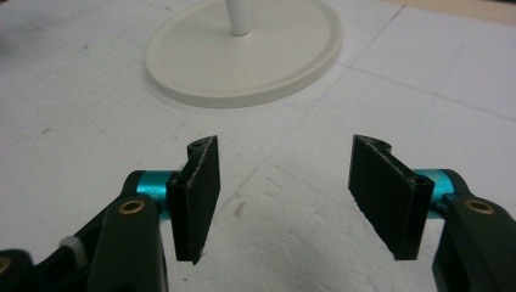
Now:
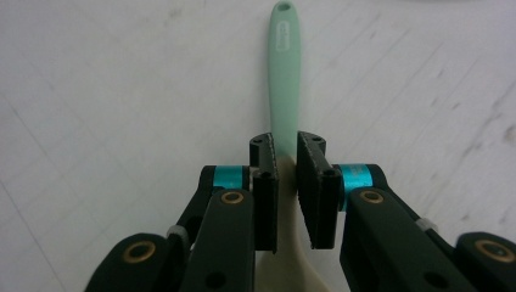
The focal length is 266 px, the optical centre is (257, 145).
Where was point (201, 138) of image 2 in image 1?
[23, 231]
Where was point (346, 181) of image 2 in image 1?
on the gripper
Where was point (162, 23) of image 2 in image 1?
[34, 141]
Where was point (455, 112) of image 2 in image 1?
hidden
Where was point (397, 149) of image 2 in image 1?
hidden
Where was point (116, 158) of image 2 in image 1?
out of view
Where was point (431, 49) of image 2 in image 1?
hidden
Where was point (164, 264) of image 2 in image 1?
on the gripper
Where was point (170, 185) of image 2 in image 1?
out of view
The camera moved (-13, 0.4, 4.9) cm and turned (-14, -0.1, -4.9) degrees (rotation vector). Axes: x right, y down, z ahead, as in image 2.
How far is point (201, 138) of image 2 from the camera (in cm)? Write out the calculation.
Same point in image 1: (23, 231)
Lens distortion: small
Corrected for the turn = (23, 231) rotated by (14, 0.1, 4.9) degrees = (29, 144)
Parallax in x = 29 - 201 = -172 px
Pixels from centre = 29 - 257 = -228 px
Depth = (focal length · move right - pixels from centre · move ahead) / parallax = (266 · (-13) - (-228) · 4.9) / (-172) = (-3458 - (-1117.2)) / (-172) = -2340.8 / (-172) = 13.6 cm
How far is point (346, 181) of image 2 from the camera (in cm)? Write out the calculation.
Same point in image 1: it moves with the camera, so can't triangulate
Depth ≈ 7.8 cm
